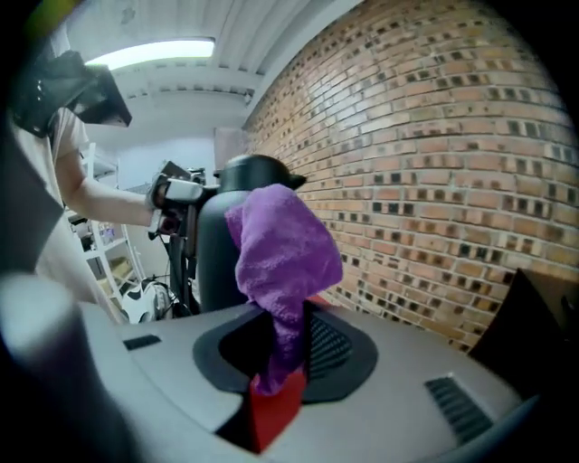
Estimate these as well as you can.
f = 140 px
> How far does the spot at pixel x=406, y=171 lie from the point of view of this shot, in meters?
0.41 meters
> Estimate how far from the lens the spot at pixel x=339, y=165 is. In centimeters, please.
67 centimeters
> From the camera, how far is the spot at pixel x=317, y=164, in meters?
0.80 meters
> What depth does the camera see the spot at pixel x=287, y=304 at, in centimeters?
9 centimeters
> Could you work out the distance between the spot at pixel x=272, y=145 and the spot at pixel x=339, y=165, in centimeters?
82 centimeters
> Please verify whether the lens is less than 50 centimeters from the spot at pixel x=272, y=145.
no
